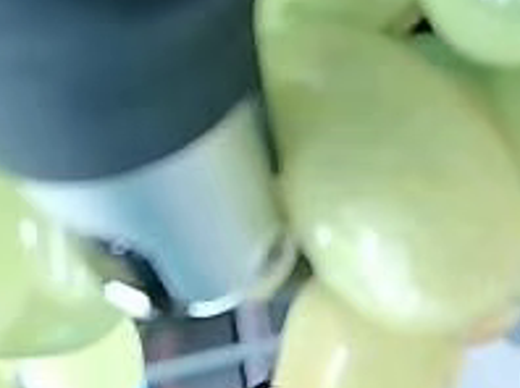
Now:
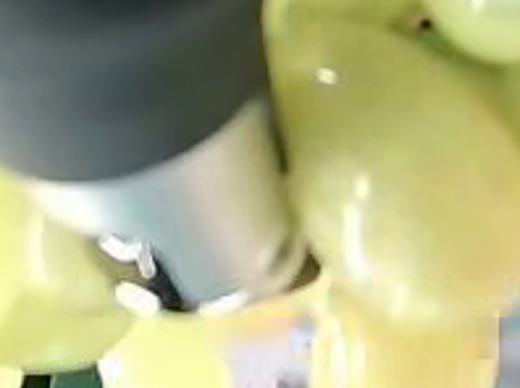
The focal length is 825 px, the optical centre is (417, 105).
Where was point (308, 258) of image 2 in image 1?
on the gripper
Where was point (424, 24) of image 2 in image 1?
moved
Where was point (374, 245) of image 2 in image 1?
moved
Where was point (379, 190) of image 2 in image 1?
moved
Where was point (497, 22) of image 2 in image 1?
moved
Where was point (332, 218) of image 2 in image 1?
moved
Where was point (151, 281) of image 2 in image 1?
on the gripper
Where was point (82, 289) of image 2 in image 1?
on the gripper
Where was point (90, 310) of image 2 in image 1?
on the gripper
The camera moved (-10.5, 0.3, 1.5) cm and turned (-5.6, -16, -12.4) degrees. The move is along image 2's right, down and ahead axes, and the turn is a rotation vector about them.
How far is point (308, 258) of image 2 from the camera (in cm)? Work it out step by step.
Same point in image 1: it moves with the camera, so can't triangulate
Estimated depth ≈ 9.0 cm
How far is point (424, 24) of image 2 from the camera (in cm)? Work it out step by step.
Same point in image 1: it moved, so can't triangulate
Estimated depth ≈ 10.0 cm
